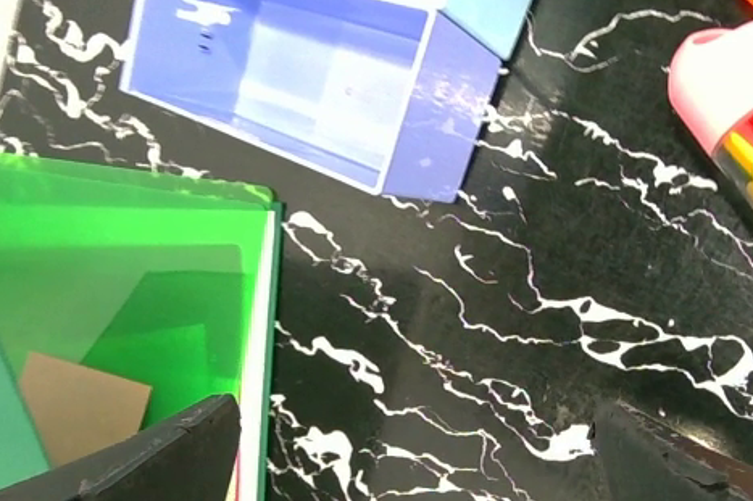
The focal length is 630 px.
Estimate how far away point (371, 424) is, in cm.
34.5
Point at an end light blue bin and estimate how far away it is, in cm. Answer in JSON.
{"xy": [366, 89], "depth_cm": 33.2}
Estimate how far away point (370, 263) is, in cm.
34.1
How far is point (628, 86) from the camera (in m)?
0.273
